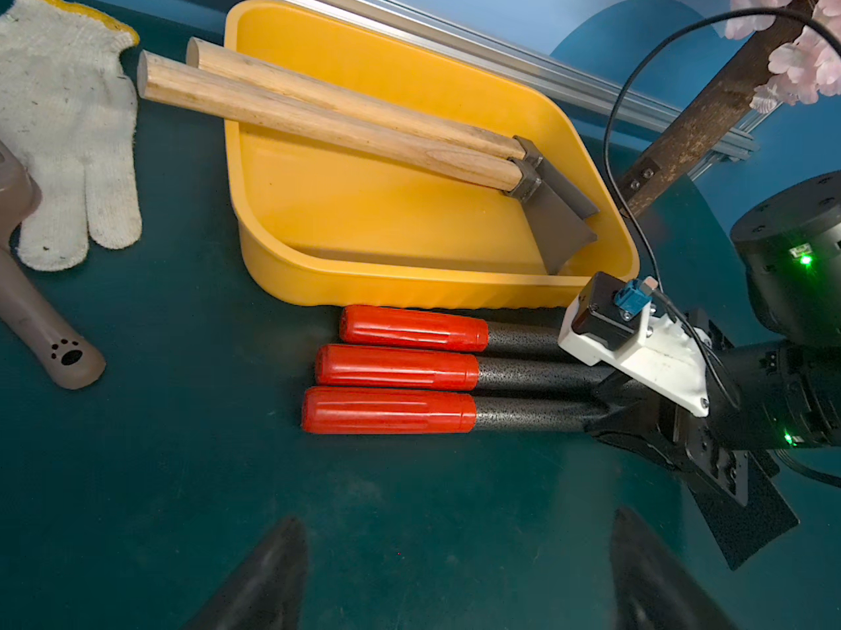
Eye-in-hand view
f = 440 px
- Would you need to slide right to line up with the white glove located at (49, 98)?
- no
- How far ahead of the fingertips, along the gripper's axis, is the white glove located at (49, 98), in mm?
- around 236 millimetres
